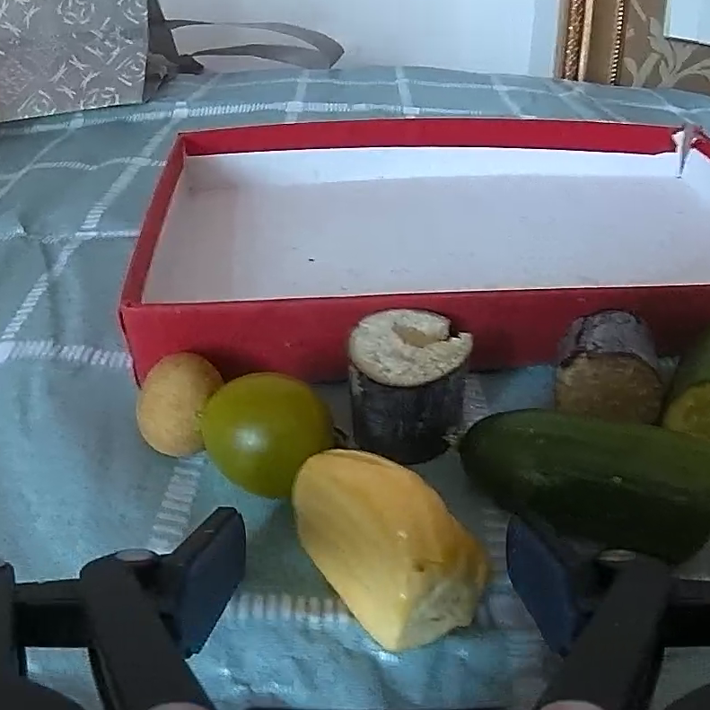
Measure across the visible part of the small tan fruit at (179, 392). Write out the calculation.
True size ≈ 3.0 cm
Edges: (161, 452), (191, 354)
Size in the image = √((191 − 161)² + (452 − 354)²) = 102 px
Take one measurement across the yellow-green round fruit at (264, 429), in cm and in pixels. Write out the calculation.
True size ≈ 3.3 cm
Edges: (223, 474), (306, 384)
Size in the image = √((306 − 223)² + (474 − 384)²) = 122 px
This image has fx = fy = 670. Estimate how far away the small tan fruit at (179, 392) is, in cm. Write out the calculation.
Depth = focal length × true size / size in the image = 670 × 3.0 / 102 = 19.7 cm
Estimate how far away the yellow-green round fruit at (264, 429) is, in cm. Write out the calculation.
Depth = focal length × true size / size in the image = 670 × 3.3 / 122 = 18.1 cm
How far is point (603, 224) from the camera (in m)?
0.335
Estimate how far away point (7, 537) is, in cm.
16.6
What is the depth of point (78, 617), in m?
0.090
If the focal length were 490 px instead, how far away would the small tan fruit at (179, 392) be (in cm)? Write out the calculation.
Depth = focal length × true size / size in the image = 490 × 3.0 / 102 = 14.4 cm
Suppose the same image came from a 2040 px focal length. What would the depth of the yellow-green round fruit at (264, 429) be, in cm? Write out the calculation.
Depth = focal length × true size / size in the image = 2040 × 3.3 / 122 = 55.2 cm
